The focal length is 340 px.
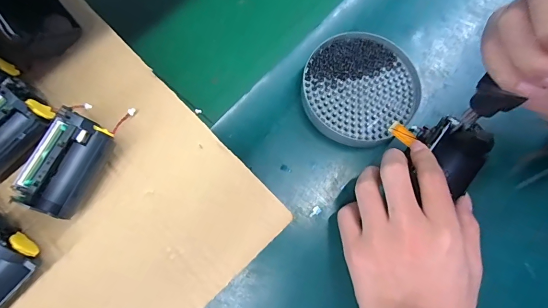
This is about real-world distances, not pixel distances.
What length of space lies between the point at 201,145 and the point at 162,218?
0.064 meters

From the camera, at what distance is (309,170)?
32.3 cm

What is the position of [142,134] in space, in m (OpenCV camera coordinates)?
(-0.108, -0.016, 0.278)

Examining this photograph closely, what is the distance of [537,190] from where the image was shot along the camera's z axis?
0.334 metres

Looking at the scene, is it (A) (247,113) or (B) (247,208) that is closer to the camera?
(B) (247,208)

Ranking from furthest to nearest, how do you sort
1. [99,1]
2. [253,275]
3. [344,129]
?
[99,1] > [344,129] > [253,275]

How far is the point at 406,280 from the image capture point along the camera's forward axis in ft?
0.794

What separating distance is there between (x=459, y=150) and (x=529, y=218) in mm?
94

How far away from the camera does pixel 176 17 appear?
0.389 m

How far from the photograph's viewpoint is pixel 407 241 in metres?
0.247

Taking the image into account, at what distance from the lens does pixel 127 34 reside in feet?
1.612

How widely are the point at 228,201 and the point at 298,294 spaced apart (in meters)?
0.106

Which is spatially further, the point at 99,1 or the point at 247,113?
the point at 99,1

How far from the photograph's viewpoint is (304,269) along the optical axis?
0.298 m

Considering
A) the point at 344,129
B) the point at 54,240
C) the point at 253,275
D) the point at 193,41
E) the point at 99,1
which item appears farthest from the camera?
the point at 99,1

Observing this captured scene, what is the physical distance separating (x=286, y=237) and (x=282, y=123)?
0.109m

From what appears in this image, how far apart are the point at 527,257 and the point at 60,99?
0.438 meters

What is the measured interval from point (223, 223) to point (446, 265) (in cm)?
15.9

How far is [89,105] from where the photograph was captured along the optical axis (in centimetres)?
28.2

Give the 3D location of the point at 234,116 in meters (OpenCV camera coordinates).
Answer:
(-0.038, -0.036, 0.328)

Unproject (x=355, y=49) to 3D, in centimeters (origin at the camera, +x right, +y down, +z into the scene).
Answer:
(8.3, -10.6, 34.6)

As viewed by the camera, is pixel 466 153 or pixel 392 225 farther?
pixel 466 153

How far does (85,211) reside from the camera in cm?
25.5
